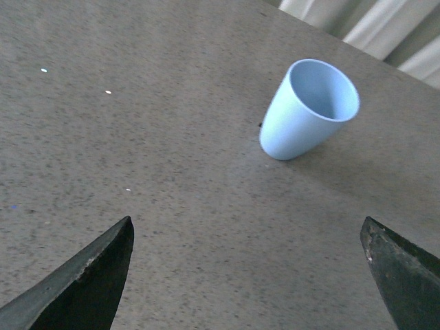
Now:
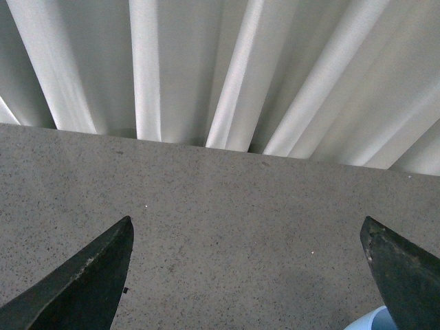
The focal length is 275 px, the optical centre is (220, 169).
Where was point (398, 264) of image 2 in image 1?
on the gripper
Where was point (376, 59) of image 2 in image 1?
out of view
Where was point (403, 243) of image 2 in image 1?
on the gripper
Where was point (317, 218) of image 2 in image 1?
out of view
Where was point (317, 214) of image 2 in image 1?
out of view
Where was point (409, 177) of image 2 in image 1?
out of view
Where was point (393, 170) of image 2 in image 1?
out of view
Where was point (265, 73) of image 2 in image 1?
out of view
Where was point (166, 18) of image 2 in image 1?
out of view
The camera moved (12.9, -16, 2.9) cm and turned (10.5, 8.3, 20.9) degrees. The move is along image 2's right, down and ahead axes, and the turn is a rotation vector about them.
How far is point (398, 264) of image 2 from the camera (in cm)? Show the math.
In image 1: it moves with the camera, so can't triangulate
Depth ≈ 8.0 cm
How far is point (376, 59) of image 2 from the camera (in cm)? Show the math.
In image 1: out of view, so can't triangulate
Depth ≈ 41.9 cm
